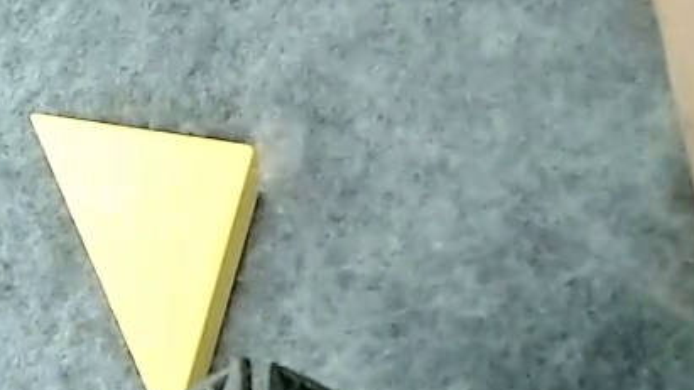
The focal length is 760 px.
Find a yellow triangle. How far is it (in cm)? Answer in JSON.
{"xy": [154, 225], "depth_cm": 17.8}
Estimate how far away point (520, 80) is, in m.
0.158
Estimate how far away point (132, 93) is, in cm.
19.7
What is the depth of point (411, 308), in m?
0.157
